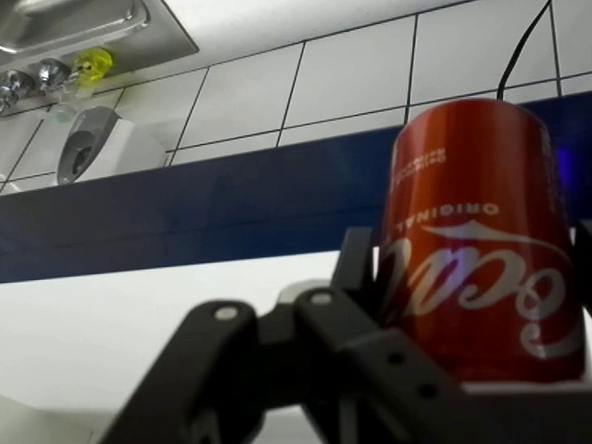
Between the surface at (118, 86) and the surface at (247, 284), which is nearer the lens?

Looks like the surface at (247, 284).

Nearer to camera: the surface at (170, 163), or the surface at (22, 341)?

The surface at (22, 341) is nearer the lens.

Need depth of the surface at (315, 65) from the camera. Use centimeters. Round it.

Close to 96 centimeters.

